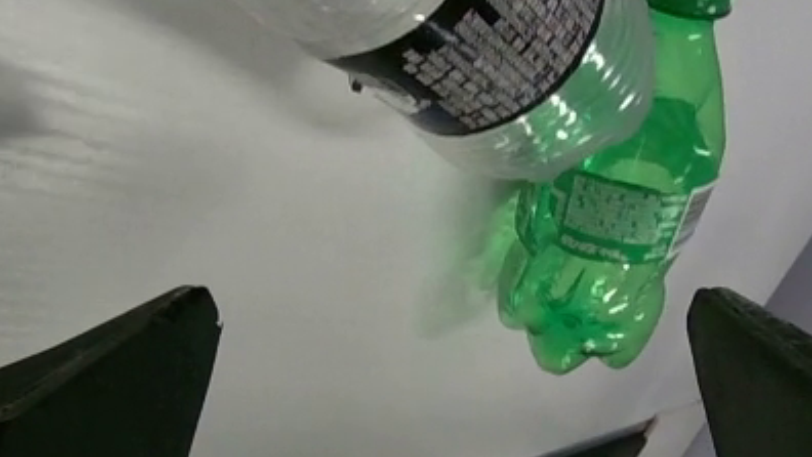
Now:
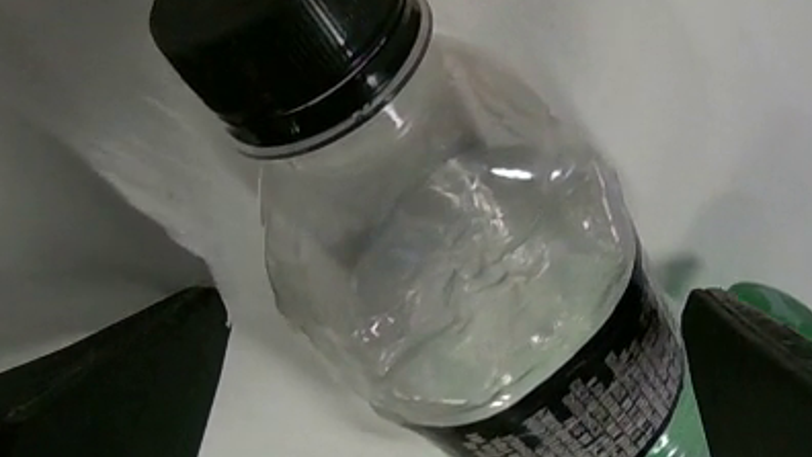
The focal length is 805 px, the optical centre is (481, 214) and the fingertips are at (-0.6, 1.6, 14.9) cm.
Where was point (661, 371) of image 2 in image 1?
out of view
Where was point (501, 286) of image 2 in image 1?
out of view
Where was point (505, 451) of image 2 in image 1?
[444, 69]
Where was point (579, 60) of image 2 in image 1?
out of view
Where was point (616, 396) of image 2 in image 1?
out of view
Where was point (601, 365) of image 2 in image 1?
out of view
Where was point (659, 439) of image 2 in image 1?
[590, 46]
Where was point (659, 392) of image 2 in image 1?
out of view
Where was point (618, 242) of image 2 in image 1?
out of view
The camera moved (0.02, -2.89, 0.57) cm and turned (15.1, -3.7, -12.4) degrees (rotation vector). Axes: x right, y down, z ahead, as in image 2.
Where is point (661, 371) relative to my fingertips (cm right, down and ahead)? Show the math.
Match in image 1: out of view, so can't triangulate
Estimated depth ≈ 14.8 cm
Right of the camera = (x - centre x) × depth / focal length = (661 - 481) × 14.8 / 805 = 3.3 cm
Down from the camera = (y - centre y) × depth / focal length = (371 - 214) × 14.8 / 805 = 2.9 cm
Offset = (right, down, depth) - fingertips = (3.3, 2.9, 14.8) - (-0.6, 1.6, 14.9) = (3.9, 1.3, -0.1) cm
Between the fingers? maybe
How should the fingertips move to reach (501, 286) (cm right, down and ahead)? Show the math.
Match in image 1: out of view, so can't triangulate
Estimated depth ≈ 11.8 cm
Right of the camera = (x - centre x) × depth / focal length = (501 - 481) × 11.8 / 805 = 0.3 cm
Down from the camera = (y - centre y) × depth / focal length = (286 - 214) × 11.8 / 805 = 1.1 cm
Offset = (right, down, depth) - fingertips = (0.3, 1.1, 11.8) - (-0.6, 1.6, 14.9) = (0.9, -0.5, -3.1) cm
Between the fingers? no
